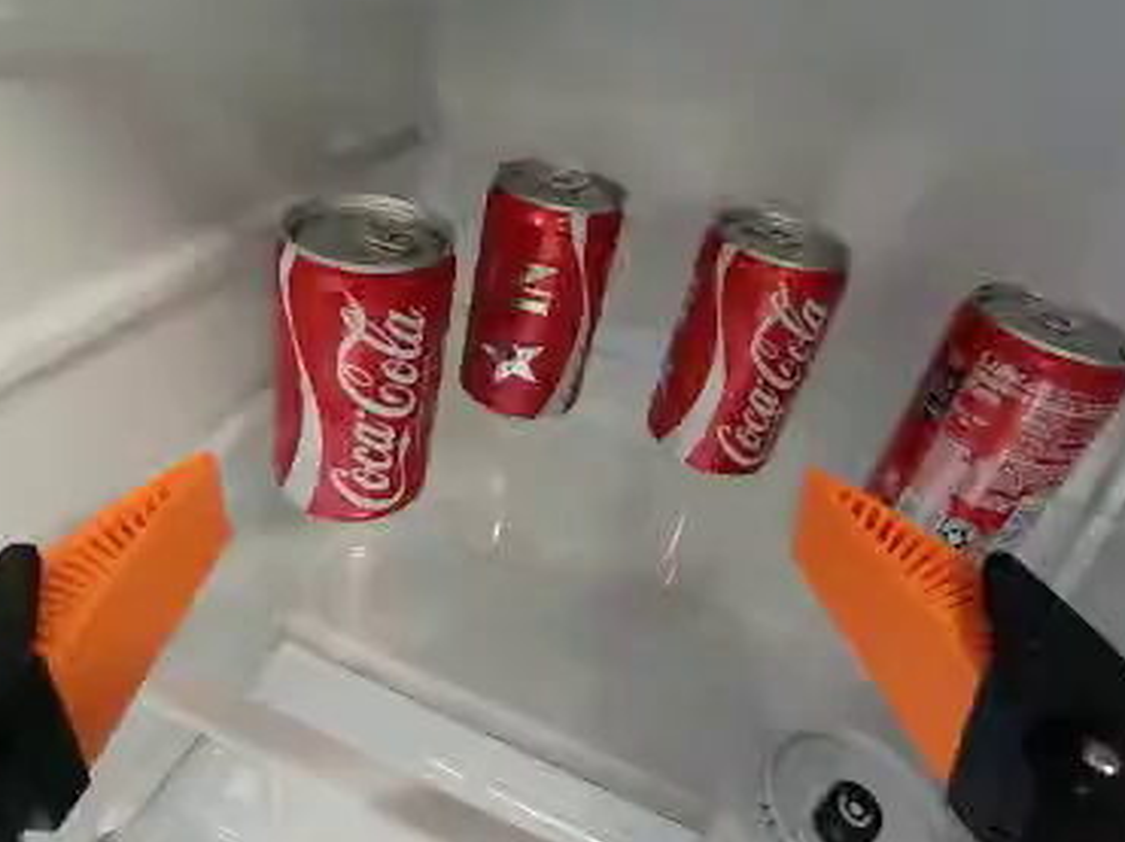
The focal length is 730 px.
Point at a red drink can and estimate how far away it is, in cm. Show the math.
Location: (551, 229)
Edges: (474, 275), (601, 306)
Size in pixels = sqrt((601 - 474)^2 + (306 - 275)^2) = 131 px
Actual size ≈ 5.4 cm
Distance from the camera = focal length * actual size / size in pixels = 730 * 5.4 / 131 = 30.1 cm
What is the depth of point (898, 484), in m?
0.28
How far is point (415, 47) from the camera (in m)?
0.34
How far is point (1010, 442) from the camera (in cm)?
24.8
